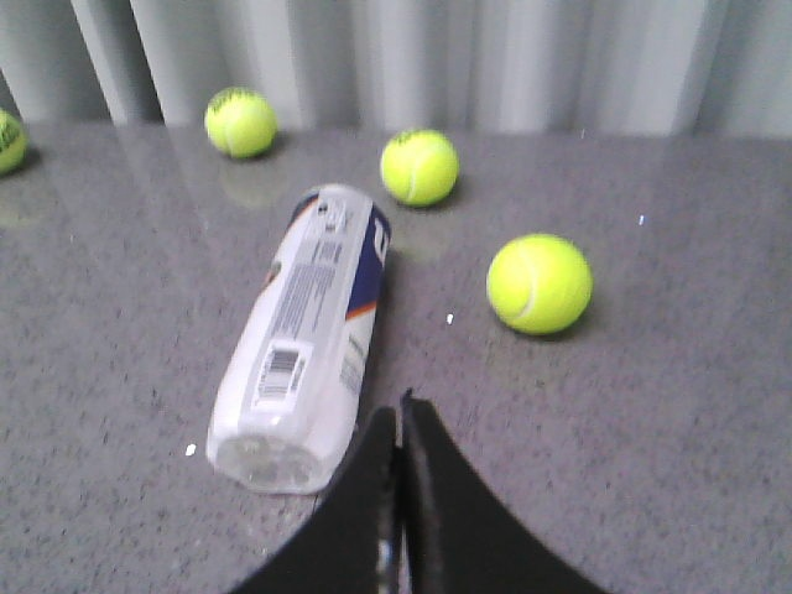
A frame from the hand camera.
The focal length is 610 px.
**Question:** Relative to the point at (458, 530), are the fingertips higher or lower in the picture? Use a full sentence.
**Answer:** In the picture, the fingertips appear higher than the point at (458, 530).

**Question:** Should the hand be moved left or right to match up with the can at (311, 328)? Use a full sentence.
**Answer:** Aligning the TCP with the can at (311, 328) requires a shift to the left.

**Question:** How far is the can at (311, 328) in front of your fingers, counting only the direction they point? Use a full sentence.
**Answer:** Ignoring sideways offset, the can at (311, 328) is ahead of the fingertips along the approach axis by 7.8 in.

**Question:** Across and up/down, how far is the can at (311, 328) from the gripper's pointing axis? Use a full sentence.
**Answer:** Aligning the claw with the can at (311, 328) in the gripper's frame takes 1.9 in left and 2.6 in down.

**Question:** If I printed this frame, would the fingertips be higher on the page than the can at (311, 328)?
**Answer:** No.

